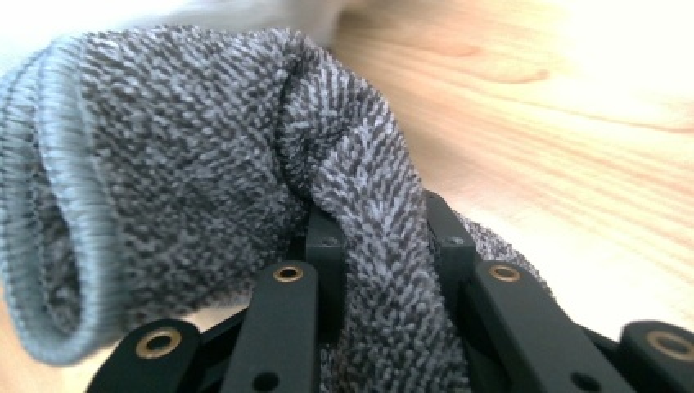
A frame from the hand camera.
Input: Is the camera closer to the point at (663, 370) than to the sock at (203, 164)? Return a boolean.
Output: True
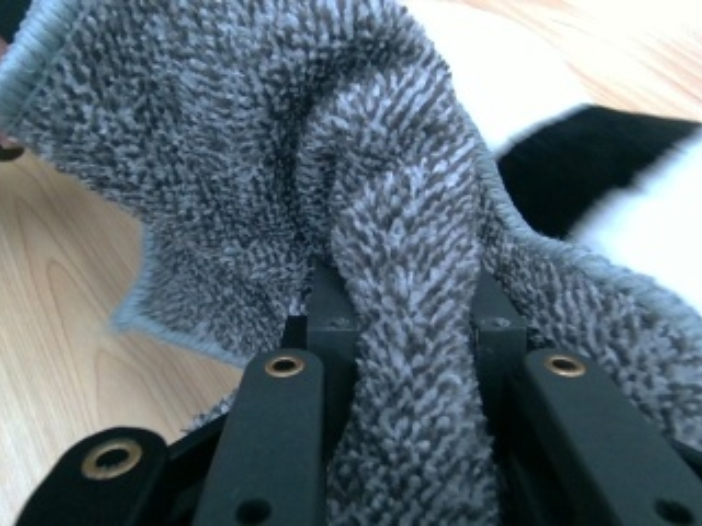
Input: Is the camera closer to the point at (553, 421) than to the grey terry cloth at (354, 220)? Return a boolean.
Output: True
